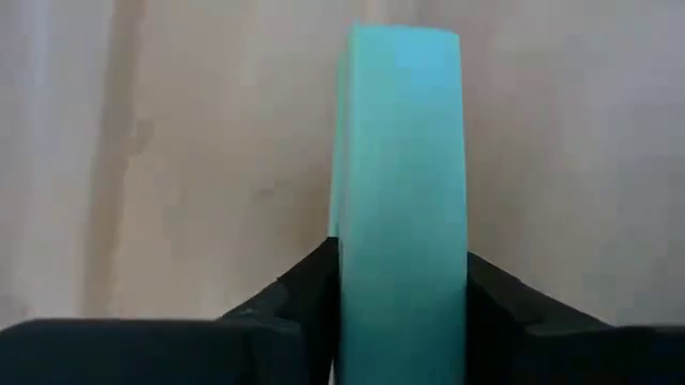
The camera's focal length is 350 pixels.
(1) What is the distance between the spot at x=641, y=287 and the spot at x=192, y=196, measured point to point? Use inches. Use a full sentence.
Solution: The distance separating the spot at x=641, y=287 and the spot at x=192, y=196 is roughly 6.6in.
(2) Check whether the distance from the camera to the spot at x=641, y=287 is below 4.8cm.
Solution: No
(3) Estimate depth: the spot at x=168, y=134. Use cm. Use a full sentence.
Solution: The distance from the camera to the spot at x=168, y=134 is 13.9cm.
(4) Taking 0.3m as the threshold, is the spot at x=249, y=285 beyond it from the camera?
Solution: No
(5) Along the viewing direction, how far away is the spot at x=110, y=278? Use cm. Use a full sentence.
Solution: From the lens, the spot at x=110, y=278 is about 15.5cm away.
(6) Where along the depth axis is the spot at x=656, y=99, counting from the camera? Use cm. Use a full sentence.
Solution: The spot at x=656, y=99 has a depth from the camera of 10.8cm.
